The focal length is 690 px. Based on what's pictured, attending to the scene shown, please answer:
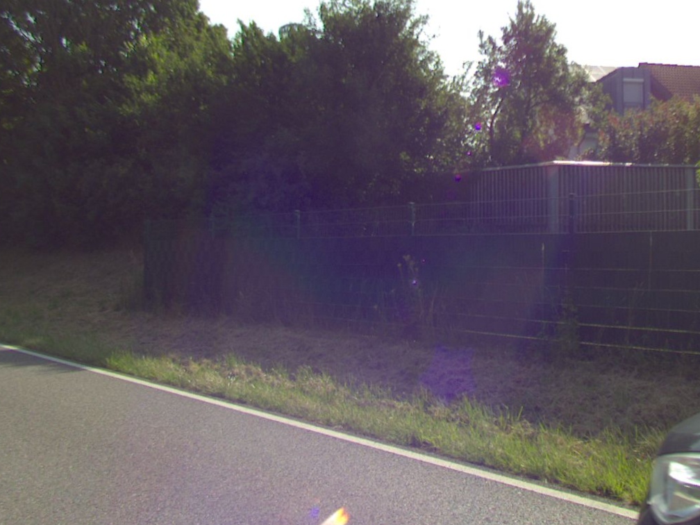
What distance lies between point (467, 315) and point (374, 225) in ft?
32.5

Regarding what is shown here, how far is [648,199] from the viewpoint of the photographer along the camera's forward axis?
1655 cm

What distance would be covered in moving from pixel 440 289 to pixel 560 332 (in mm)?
1918

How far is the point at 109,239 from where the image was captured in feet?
73.7

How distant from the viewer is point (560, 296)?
24.9ft

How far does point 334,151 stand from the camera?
18.5m

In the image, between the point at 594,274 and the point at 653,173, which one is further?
the point at 653,173

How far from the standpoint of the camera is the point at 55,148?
905 inches

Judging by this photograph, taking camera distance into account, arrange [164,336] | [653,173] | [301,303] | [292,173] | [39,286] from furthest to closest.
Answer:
[39,286] → [292,173] → [653,173] → [164,336] → [301,303]

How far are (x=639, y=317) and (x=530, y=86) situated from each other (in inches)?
528

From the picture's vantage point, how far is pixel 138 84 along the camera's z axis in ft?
67.8

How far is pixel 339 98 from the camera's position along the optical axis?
57.9 feet

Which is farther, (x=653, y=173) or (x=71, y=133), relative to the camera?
(x=71, y=133)

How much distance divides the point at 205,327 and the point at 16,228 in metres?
20.4

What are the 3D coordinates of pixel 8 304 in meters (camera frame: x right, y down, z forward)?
(-8.86, 1.03, 19.36)

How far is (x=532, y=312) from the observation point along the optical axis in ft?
26.3

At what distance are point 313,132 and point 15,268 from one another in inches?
582

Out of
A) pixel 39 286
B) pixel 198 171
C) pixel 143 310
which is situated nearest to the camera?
pixel 143 310

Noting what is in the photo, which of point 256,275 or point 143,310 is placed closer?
point 256,275

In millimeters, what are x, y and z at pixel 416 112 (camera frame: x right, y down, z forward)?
(1850, -4023, 18894)

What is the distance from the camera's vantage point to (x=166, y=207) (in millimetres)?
20619

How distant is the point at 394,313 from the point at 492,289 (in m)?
1.67

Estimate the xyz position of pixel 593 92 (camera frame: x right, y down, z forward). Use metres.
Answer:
(7.57, -5.15, 20.67)
